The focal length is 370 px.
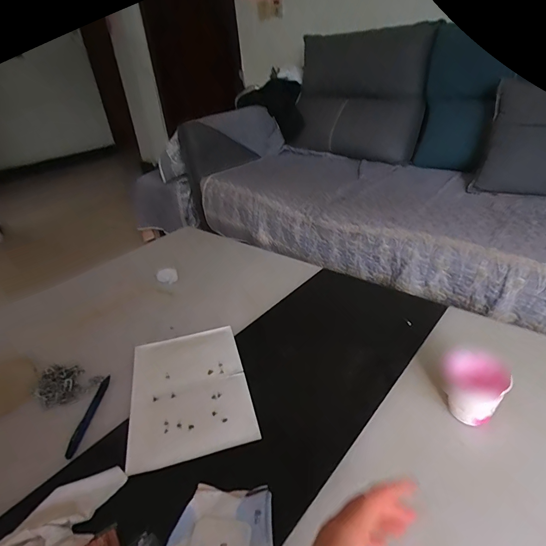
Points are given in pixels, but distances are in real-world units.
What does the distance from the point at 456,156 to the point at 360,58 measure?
454 millimetres

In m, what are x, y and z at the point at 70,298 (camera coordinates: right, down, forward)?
(-0.491, 0.062, 0.895)

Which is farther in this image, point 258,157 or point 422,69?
point 258,157

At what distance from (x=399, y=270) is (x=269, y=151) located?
0.790 metres

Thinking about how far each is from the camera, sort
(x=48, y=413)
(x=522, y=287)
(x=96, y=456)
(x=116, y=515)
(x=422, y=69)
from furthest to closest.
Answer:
1. (x=422, y=69)
2. (x=522, y=287)
3. (x=48, y=413)
4. (x=96, y=456)
5. (x=116, y=515)

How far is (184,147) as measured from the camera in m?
1.241

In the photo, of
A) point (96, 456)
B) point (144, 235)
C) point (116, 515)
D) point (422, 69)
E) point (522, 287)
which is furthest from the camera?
point (144, 235)

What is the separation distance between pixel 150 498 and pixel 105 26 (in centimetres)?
145.5

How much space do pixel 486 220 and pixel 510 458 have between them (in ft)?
2.084

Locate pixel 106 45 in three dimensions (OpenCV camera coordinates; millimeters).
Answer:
(-619, -846, 1375)

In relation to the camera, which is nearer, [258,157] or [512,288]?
[512,288]

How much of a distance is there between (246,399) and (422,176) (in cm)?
98.6

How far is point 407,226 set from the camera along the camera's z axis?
91.9 cm

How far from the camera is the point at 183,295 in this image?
849mm

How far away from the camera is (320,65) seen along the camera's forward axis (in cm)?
128.2

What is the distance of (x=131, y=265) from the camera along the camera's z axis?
92.1 centimetres

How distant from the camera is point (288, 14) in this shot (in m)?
1.485

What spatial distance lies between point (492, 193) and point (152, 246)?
952 millimetres

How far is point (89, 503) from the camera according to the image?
43.7 cm

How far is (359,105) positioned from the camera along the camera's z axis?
1.284m

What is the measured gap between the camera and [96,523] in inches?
16.55

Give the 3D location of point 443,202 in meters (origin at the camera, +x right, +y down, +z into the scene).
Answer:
(0.467, -0.194, 1.016)

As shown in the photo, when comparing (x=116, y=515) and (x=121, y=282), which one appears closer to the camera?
(x=116, y=515)
